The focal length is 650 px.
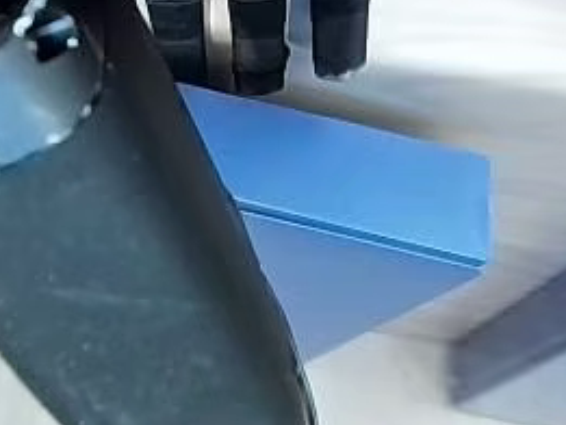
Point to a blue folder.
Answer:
[365, 224]

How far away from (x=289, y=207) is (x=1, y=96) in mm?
126

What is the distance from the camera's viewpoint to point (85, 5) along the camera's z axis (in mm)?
57

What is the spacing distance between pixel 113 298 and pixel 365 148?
12.6 centimetres

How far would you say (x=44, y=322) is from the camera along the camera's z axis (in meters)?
0.07

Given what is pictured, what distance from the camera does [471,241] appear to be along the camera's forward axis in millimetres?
184

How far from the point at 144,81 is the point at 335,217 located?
0.12 m

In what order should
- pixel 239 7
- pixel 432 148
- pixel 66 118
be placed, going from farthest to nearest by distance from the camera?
pixel 432 148 > pixel 239 7 > pixel 66 118

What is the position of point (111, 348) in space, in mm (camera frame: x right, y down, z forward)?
(-18, 14, 71)

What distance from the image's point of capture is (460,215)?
0.607 ft

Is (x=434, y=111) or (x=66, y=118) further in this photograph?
(x=434, y=111)

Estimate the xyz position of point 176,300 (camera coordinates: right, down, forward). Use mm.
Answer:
(-11, 9, 71)

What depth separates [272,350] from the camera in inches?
3.42

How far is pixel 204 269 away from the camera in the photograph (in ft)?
0.24

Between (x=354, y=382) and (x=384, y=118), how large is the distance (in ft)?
0.77

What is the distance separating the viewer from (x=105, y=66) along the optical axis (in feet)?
0.19

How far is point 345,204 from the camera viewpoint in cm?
18.0

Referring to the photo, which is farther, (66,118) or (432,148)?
(432,148)
